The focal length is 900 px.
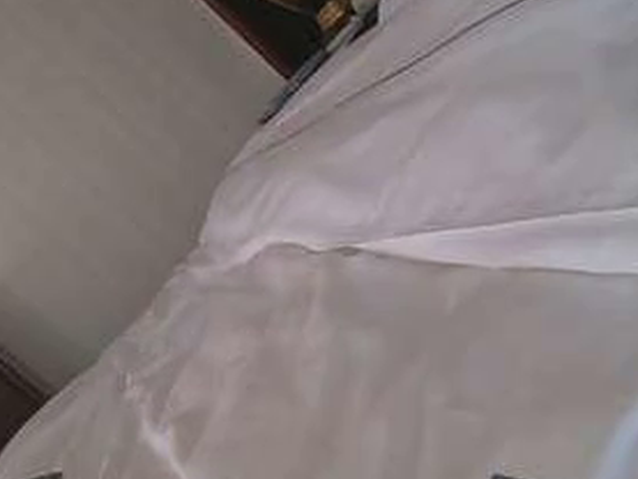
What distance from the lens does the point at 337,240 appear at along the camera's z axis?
2.500 ft

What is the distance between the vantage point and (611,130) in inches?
17.24

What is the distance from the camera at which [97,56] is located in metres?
3.424

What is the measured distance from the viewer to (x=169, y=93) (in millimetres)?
3508

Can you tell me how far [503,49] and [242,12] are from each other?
9.818ft

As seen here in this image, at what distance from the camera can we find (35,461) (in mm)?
1199

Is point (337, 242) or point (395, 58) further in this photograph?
point (395, 58)

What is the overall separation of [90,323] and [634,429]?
321.6 cm

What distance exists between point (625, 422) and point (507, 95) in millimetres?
277

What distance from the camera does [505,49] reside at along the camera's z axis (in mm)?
612

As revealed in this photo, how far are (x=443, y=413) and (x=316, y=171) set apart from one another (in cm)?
44.8

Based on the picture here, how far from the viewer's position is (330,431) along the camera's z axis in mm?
525

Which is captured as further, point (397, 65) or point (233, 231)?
point (233, 231)

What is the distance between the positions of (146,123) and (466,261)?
3.053 metres

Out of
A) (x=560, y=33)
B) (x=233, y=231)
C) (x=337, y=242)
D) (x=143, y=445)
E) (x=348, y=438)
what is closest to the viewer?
(x=348, y=438)

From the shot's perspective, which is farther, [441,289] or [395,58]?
[395,58]

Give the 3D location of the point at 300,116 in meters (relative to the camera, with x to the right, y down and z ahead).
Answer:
(-0.027, -0.164, 1.223)

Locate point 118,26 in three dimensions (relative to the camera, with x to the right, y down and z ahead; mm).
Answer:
(-773, -818, 3454)

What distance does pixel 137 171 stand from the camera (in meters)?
3.458

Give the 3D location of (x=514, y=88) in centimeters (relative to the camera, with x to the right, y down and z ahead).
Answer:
(11.7, -9.1, 56.3)

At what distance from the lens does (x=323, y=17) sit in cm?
243.7

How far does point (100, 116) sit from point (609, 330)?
322.4 centimetres

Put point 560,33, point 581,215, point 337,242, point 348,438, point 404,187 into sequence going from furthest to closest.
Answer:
1. point 337,242
2. point 404,187
3. point 560,33
4. point 348,438
5. point 581,215
